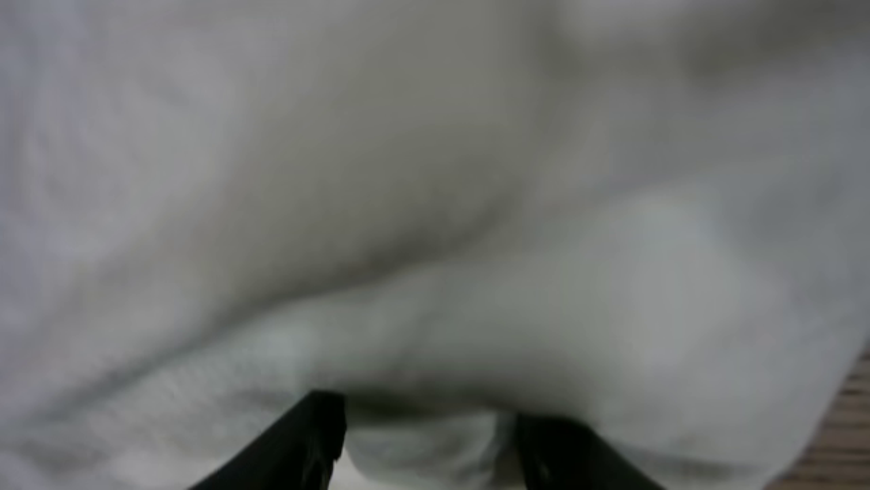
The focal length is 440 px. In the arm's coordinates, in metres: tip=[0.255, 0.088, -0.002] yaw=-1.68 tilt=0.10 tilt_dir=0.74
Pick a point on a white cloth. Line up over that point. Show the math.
White cloth: at (464, 210)
Spot straight below the gripper: (432, 387)
Offset right in the image ≈ 0.006 m
Offset up in the image ≈ 0.042 m
Image right, in the arm's axes = (cos(yaw), sin(yaw)) = (cos(-1.68), sin(-1.68)) = (-0.109, -0.994)
Image up, in the arm's axes = (-sin(yaw), cos(yaw)) = (0.994, -0.109)
Move = offset right × image right + offset up × image up = 0.006 × (-0.109, -0.994) + 0.042 × (0.994, -0.109) = (0.041, -0.011) m
Target = tip + move = (0.255, 0.088) + (0.041, -0.011) = (0.296, 0.077) m
Distance to move = √(0.041² + (-0.011)²) = 0.042 m
Lined up to begin with (within 0.02 m)? 0.042 ≥ 0.02, so no
